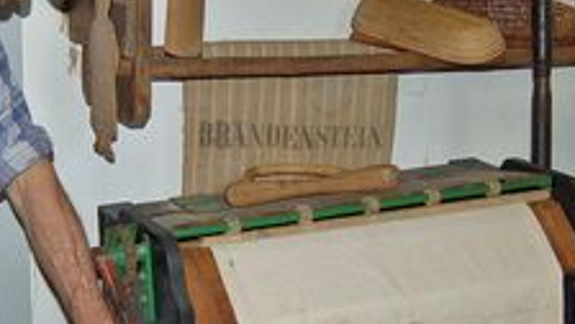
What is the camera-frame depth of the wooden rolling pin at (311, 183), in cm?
229.3
